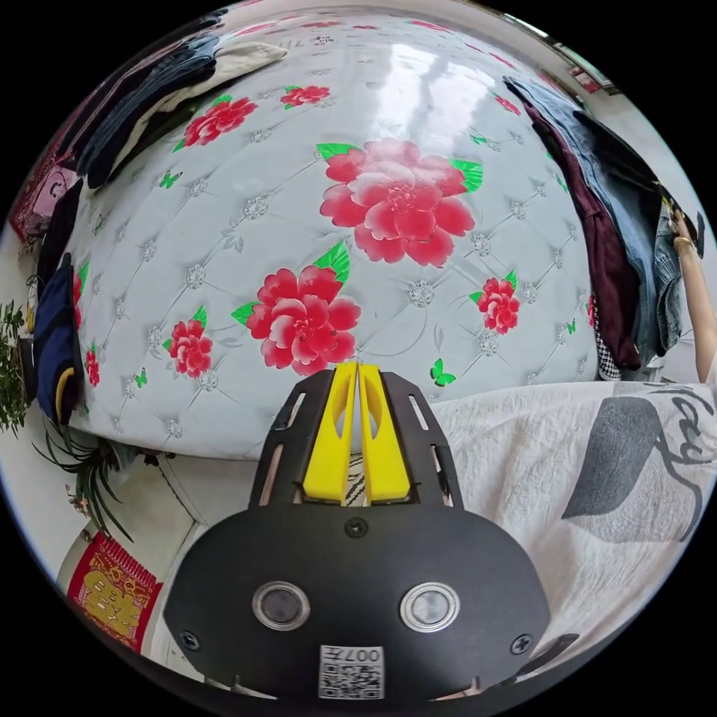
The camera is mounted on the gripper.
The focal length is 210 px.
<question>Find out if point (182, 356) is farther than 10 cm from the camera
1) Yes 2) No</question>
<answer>1) Yes</answer>
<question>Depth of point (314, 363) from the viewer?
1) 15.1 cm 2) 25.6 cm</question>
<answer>2) 25.6 cm</answer>
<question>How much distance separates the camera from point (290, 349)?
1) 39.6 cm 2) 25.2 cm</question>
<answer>2) 25.2 cm</answer>
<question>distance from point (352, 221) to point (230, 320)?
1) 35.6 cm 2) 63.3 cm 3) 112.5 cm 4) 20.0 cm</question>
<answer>4) 20.0 cm</answer>
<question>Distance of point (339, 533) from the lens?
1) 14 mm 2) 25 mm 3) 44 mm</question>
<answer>3) 44 mm</answer>
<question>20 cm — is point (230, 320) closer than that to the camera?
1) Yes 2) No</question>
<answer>2) No</answer>
